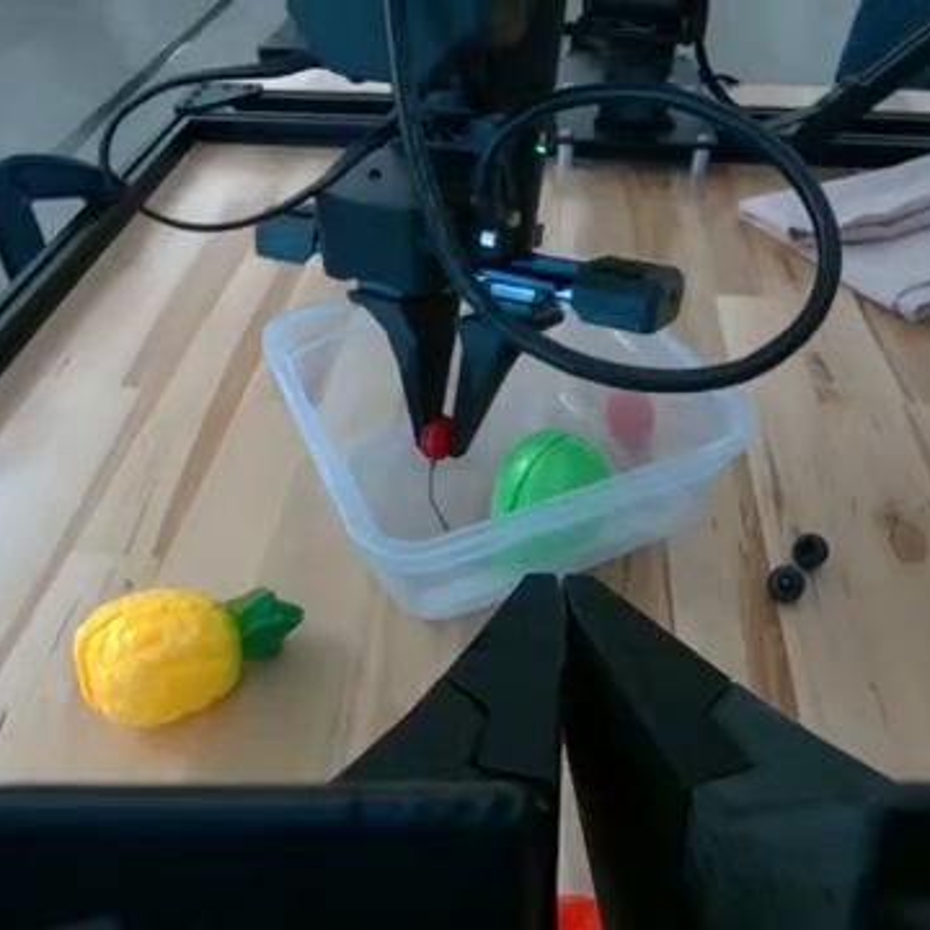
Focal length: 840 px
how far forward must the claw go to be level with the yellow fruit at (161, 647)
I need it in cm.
15.4 centimetres
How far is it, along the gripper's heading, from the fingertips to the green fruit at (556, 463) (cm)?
23.3 centimetres
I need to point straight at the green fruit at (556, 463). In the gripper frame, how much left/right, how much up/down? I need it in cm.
1.4 centimetres to the right / 6.0 centimetres down
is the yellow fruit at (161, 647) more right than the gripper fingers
no
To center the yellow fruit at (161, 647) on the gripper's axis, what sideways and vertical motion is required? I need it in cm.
12.7 centimetres to the left / 10.0 centimetres down
